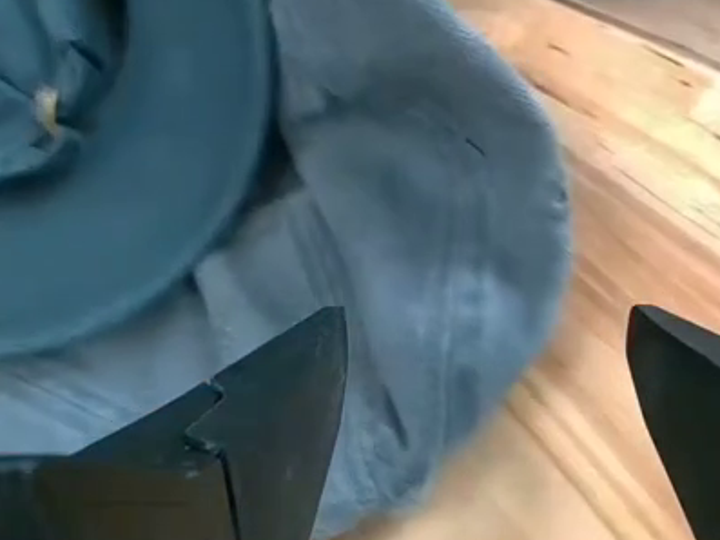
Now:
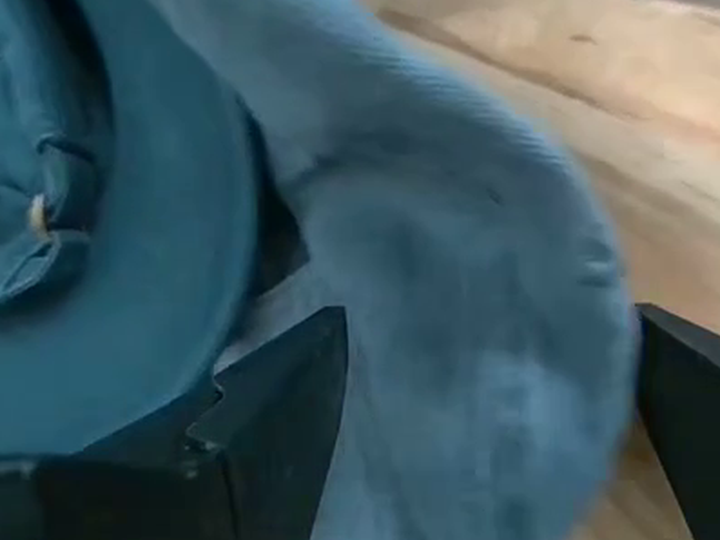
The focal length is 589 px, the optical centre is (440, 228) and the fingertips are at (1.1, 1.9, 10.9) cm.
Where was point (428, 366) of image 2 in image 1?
[406, 272]
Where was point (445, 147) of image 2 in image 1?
[448, 108]
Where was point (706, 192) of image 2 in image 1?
[631, 176]
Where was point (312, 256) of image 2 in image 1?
[305, 183]
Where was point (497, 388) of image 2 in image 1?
[461, 291]
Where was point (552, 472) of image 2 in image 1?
[497, 354]
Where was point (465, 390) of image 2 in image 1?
[435, 290]
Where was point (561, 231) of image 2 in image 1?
[531, 173]
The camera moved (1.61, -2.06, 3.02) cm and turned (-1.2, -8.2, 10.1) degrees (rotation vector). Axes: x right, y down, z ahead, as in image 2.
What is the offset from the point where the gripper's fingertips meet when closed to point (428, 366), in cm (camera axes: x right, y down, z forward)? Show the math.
In image 1: (406, 272)
Lens distortion: small
Corrected for the turn = (406, 272) rotated by (1.2, 8.2, -10.1) degrees = (497, 258)
Disparity in y = 258 − 366 = -108 px
Pixels from centre = 258 − 228 = 30 px
Depth = (focal length × move down − pixels from centre × move ahead) / disparity = (589 × (-2.06) − 30 × 3.02) / (-108) = (-1213.34 − 90.6) / (-108) = -1303.94 / (-108) = 12.1 cm
Right of the camera = (x − centre x) × depth / focal length = (428 − 440) × 12.1 / 589 = -0.2 cm
Down from the camera = (y − centre y) × depth / focal length = (366 − 228) × 12.1 / 589 = 2.8 cm
Offset = (right, down, depth) − fingertips = (-0.2, 2.8, 12.1) − (1.1, 1.9, 10.9) = (-1.3, 0.9, 1.2) cm
If I closed now, would that point be between the fingertips? maybe
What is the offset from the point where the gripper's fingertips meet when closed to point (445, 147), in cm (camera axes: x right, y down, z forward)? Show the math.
In image 1: (448, 108)
Lens distortion: small
Corrected for the turn = (448, 108) rotated by (1.2, 8.2, -10.1) degrees = (510, 87)
Disparity in x = 510 − 445 = 65 px
Pixels from centre = 510 − 440 = 70 px
Depth = (focal length × move right − pixels from centre × move ahead) / disparity = (589 × 1.61 − 70 × 3.02) / 65 = (948.29 − 211.4) / 65 = 736.89 / 65 = 11.3 cm
Right of the camera = (x − centre x) × depth / focal length = (445 − 440) × 11.3 / 589 = 0.1 cm
Down from the camera = (y − centre y) × depth / focal length = (147 − 228) × 11.3 / 589 = -1.6 cm
Offset = (right, down, depth) − fingertips = (0.1, -1.6, 11.3) − (1.1, 1.9, 10.9) = (-1.0, -3.5, 0.4) cm
If I closed now, would that point be between the fingertips? no
